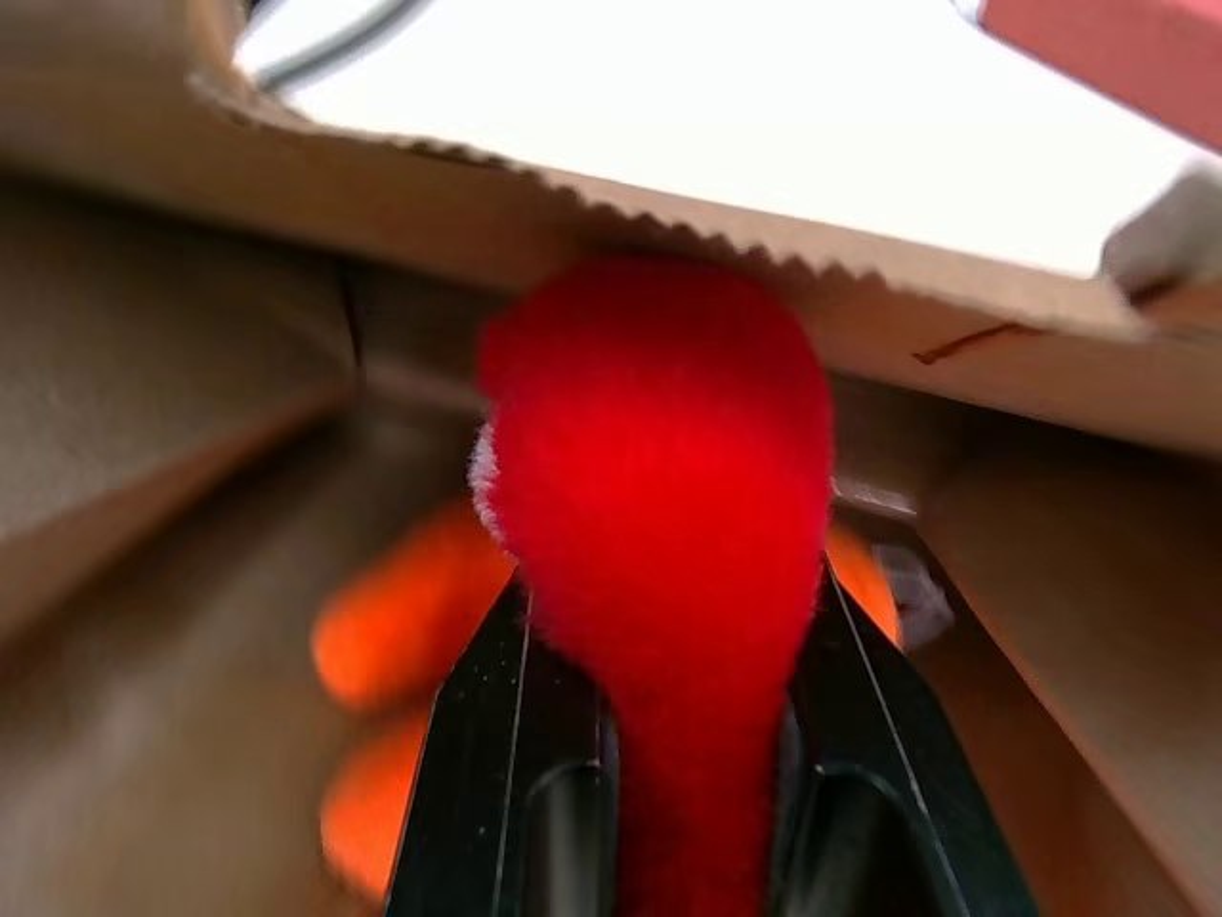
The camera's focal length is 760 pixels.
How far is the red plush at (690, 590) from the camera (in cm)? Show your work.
True span ≈ 2.5 cm
Endpoints: (519, 576), (816, 601)
Span in the image = √((816 - 519)² + (601 - 576)²) = 298 px
Depth = focal length · true span / span in the image = 760 · 2.5 / 298 = 6.4 cm
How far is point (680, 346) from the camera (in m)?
0.07
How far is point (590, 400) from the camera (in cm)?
6.4
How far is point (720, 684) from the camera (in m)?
0.06
